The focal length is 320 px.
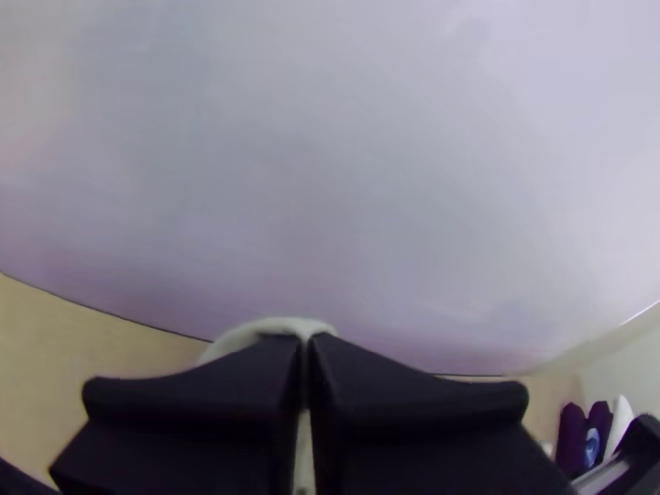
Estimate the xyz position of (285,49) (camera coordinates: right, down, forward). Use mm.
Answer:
(-24, -120, 164)

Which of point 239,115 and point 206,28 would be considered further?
point 239,115

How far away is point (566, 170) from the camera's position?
245 mm

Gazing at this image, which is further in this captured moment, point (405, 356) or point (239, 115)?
point (405, 356)

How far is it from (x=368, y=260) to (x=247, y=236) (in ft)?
0.432

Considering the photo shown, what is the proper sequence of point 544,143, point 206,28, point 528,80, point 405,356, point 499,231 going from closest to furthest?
point 206,28, point 528,80, point 544,143, point 499,231, point 405,356

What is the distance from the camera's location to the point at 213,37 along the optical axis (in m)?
0.150

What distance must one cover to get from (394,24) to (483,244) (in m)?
0.257

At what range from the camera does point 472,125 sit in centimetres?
21.0

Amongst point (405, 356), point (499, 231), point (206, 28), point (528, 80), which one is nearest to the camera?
point (206, 28)

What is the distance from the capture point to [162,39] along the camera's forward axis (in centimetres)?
14.5

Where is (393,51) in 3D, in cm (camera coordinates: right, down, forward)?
(4.2, -12.1, 16.7)

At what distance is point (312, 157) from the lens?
23.3 centimetres

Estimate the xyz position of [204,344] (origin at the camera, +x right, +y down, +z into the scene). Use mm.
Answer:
(-85, 67, 198)

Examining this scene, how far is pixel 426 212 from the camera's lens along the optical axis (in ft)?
0.939

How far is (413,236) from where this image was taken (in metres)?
0.314

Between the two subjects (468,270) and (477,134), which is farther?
(468,270)

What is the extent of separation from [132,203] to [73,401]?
18.9 centimetres

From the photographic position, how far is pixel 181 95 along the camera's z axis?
180mm

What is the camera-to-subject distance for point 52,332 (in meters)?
0.137

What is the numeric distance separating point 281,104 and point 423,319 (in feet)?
1.286

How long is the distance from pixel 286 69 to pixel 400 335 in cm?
44.8

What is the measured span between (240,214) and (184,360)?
14.2cm
